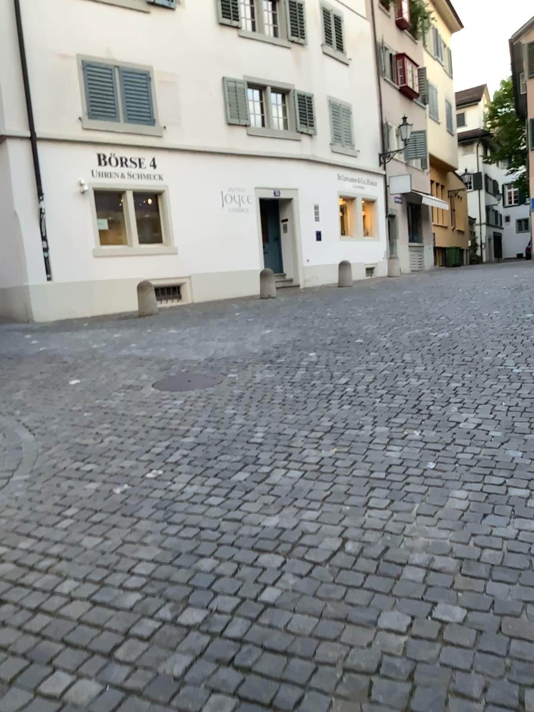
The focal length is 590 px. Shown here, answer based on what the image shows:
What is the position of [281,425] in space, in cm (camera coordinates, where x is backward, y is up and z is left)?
(-447, -58, -11)

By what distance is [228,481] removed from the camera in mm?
3498

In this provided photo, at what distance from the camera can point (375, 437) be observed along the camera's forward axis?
3.99m

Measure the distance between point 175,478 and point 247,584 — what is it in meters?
1.31

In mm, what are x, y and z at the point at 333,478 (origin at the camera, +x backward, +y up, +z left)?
(-3381, -742, -387)

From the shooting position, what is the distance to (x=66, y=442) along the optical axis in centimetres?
457

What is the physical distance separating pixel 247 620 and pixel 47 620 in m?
0.81

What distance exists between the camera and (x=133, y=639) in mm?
2152

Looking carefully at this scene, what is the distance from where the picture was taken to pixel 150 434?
4.58 meters

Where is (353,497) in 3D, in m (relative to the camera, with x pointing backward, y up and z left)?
(-3.10, -0.78, -0.46)

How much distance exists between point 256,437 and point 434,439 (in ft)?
4.06

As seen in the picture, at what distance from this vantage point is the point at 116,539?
114 inches

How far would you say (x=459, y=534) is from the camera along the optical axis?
2.63 m

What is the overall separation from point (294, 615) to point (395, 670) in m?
0.45

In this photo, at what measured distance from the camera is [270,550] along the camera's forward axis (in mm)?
2656

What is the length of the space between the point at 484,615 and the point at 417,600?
234 millimetres

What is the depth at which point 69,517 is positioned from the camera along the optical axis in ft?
10.5

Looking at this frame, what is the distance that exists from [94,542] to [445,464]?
1.95 meters
